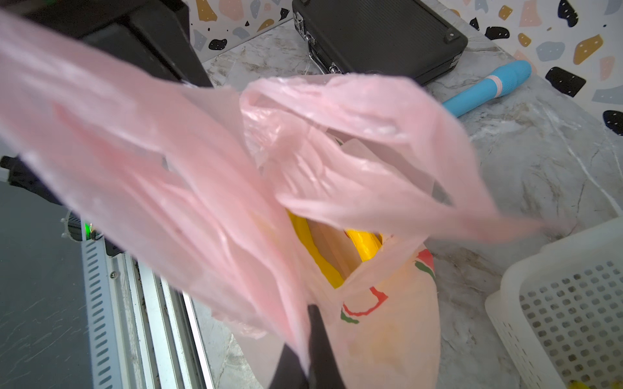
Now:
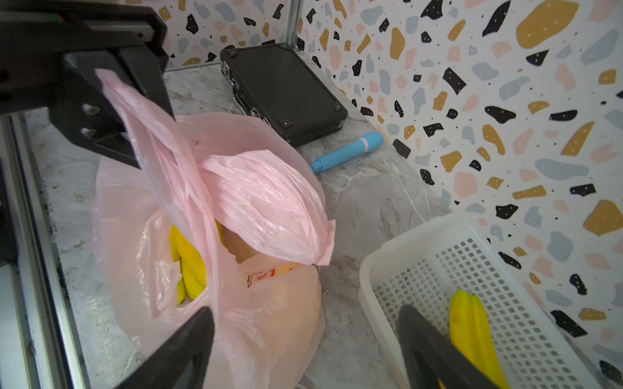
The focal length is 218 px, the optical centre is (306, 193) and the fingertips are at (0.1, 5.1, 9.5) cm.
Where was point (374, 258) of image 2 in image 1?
[528, 268]
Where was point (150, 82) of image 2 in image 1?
[175, 50]
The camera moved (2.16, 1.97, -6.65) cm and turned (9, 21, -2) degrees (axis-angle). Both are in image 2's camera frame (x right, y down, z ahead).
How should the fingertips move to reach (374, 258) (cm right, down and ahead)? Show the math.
Same point in image 1: (528, 268)
Lens distortion: small
Corrected for the turn = (528, 268) rotated by (-9, -21, 2) degrees = (411, 291)
Shift in x = 411 - 374 = 37 px
Pixels from centre = 411 - 306 = 105 px
Depth = (focal length × move right - pixels from centre × move ahead) / shift = (218 × 2.16 - 105 × (-6.65)) / 37 = (470.88 - (-698.25)) / 37 = 1169.13 / 37 = 31.6 cm
Right of the camera ≈ 9.9 cm
Down from the camera ≈ 8.8 cm
From the fingertips = (right, down, depth) - fingertips = (9.9, 8.8, 31.6) - (0.1, 5.1, 9.5) = (9.8, 3.7, 22.1) cm
Between the fingers? no
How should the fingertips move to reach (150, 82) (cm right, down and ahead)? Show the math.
Same point in image 1: (175, 50)
Lens distortion: small
Corrected for the turn = (175, 50) rotated by (-9, -21, 2) degrees = (60, 49)
Shift in x = 60 - 150 = -90 px
Pixels from centre = 60 - 306 = -246 px
Depth = (focal length × move right - pixels from centre × move ahead) / shift = (218 × 2.16 - (-246) × (-6.65)) / (-90) = (470.88 - 1635.9) / (-90) = -1165.02 / (-90) = 12.9 cm
Right of the camera ≈ -9.3 cm
Down from the camera ≈ -6.2 cm
From the fingertips = (right, down, depth) - fingertips = (-9.3, -6.2, 12.9) - (0.1, 5.1, 9.5) = (-9.4, -11.3, 3.4) cm
Between the fingers? no
